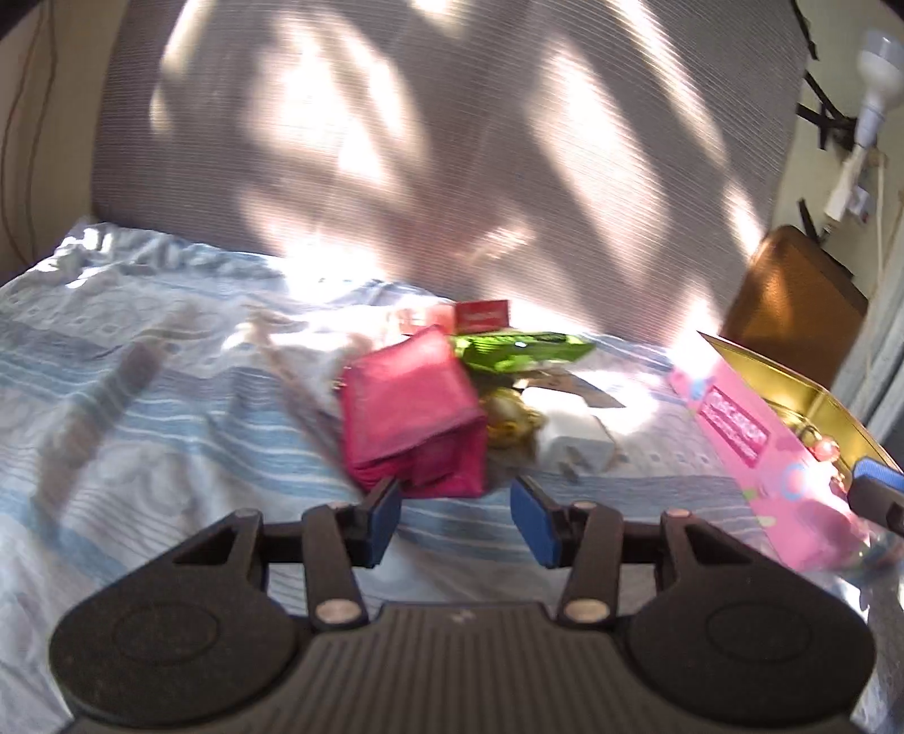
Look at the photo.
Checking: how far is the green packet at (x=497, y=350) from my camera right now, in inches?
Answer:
10
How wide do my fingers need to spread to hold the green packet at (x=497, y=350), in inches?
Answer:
1
